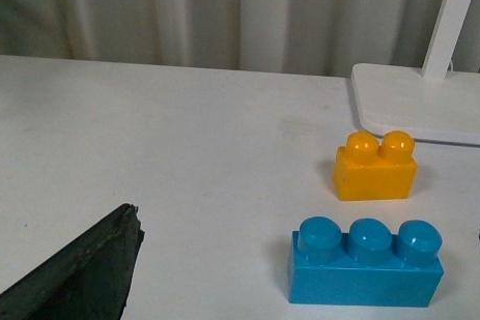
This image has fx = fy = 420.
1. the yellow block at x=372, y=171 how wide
Approximately 69 millimetres.
